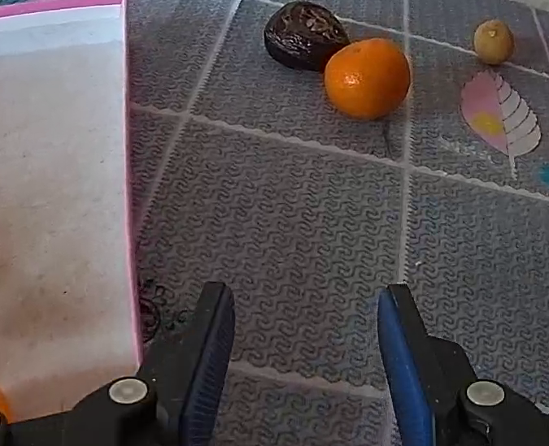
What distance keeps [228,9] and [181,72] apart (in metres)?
0.060

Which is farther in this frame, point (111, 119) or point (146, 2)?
point (146, 2)

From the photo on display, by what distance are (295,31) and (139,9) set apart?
0.099 meters

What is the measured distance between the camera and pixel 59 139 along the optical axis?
206 millimetres

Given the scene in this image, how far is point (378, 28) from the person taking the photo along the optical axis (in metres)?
0.275

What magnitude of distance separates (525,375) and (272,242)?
4.41 inches

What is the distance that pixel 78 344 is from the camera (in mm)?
161

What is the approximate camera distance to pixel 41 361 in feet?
0.510

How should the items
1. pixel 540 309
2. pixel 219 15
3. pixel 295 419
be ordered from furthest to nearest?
pixel 219 15, pixel 540 309, pixel 295 419

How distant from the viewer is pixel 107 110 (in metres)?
0.217

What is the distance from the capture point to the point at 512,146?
235mm

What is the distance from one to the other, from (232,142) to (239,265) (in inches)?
2.34

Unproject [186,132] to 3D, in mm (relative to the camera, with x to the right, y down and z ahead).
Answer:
(-39, -40, 216)

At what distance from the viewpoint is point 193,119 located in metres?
0.220

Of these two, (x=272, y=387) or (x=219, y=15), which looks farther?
(x=219, y=15)

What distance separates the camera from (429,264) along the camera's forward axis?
19.4cm

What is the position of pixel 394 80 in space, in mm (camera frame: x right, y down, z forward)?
(53, -63, 211)

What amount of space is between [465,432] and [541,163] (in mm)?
200

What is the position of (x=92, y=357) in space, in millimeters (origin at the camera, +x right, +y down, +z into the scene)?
(-62, 47, 159)

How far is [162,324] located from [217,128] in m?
0.093

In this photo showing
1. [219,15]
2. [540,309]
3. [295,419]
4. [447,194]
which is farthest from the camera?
[219,15]

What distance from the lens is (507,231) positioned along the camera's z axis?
0.206 metres
